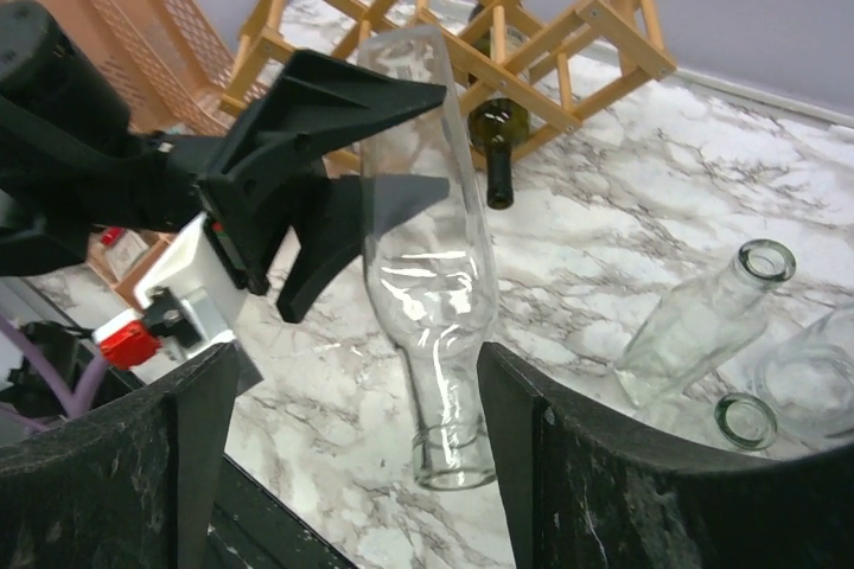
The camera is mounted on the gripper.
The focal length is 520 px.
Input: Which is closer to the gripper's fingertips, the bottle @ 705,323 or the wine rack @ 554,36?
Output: bottle
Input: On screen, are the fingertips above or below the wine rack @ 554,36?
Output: below
